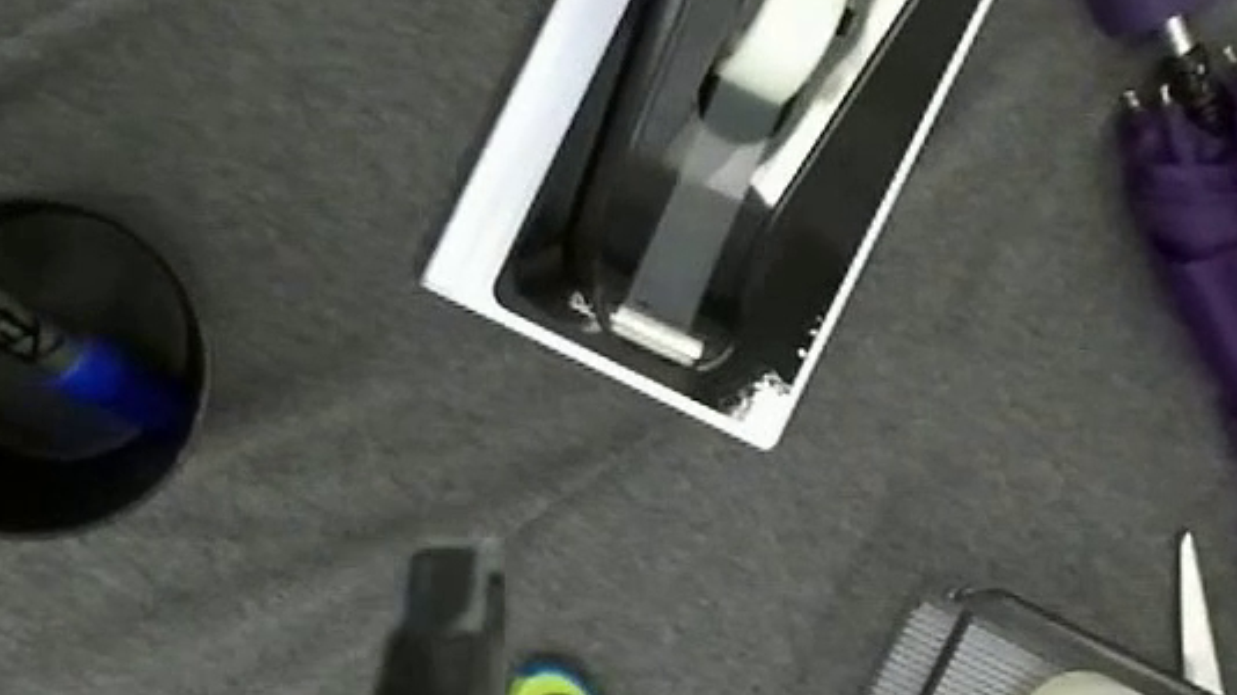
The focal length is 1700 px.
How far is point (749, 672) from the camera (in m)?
0.57
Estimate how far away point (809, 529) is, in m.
0.57
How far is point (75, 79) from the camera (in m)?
0.50
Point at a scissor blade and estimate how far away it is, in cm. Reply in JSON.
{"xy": [1194, 591], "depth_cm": 60.5}
